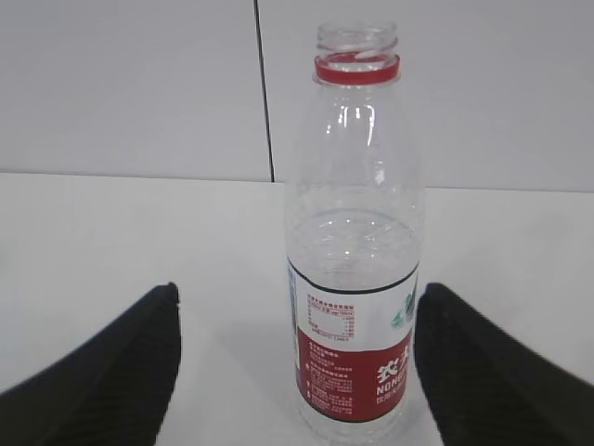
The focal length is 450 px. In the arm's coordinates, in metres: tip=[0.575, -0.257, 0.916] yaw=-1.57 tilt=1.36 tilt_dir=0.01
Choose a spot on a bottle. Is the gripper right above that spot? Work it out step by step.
Bottle: pixel (357, 279)
Going straight down, the gripper lands: below the image
Error right in the image ≈ 0.025 m
Error up in the image ≈ 0.052 m
Image right, in the arm's axes = (cos(yaw), sin(yaw)) = (cos(-1.57), sin(-1.57)) = (0.001, -1.000)
Image up, in the arm's axes = (-sin(yaw), cos(yaw)) = (1.000, 0.001)
Move = error right × image right + error up × image up = 0.025 × (0.001, -1.000) + 0.052 × (1.000, 0.001) = (0.052, -0.025) m
Target = tip + move = (0.575, -0.257) + (0.052, -0.025) = (0.627, -0.282) m
Distance to move = √(0.052² + (-0.025)²) = 0.058 m
Lined up (within 0.02 m)? 0.058 ≥ 0.02, so no
